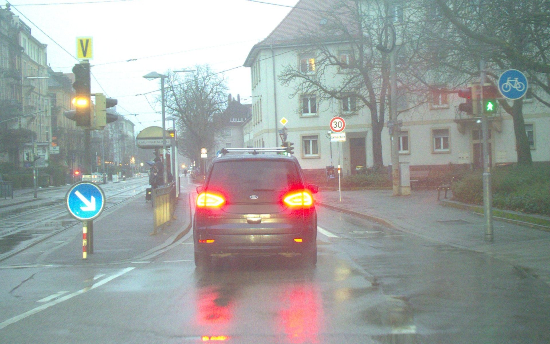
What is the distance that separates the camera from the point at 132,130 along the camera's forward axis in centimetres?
1617

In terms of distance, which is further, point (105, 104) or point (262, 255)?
point (105, 104)

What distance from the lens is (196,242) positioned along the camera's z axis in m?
16.2

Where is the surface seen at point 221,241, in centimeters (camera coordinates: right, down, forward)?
(-71, 99, 1343)

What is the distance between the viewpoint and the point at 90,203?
1607cm

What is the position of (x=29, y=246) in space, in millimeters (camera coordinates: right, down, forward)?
(-3930, 1249, 15812)

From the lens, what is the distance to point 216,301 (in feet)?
44.8

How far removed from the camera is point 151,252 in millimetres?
16226

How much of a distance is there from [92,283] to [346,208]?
20088 millimetres

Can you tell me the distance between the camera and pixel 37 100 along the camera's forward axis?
633 inches

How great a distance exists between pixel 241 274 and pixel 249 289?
248mm

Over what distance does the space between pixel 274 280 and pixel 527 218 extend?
1098cm

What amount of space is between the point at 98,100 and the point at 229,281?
455cm

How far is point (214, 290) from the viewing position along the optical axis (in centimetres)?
1372

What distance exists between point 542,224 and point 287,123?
51637 millimetres

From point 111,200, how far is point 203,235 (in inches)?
121

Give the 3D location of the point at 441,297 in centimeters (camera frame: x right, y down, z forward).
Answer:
(187, 142, 1091)

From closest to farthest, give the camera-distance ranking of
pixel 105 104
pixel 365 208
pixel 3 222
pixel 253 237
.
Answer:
pixel 253 237 → pixel 3 222 → pixel 105 104 → pixel 365 208

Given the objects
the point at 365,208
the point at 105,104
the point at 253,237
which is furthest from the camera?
the point at 365,208

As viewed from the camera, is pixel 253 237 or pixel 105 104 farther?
pixel 105 104

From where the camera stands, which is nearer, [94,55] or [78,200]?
[78,200]

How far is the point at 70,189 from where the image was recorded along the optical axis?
1601 cm

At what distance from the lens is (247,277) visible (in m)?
13.5
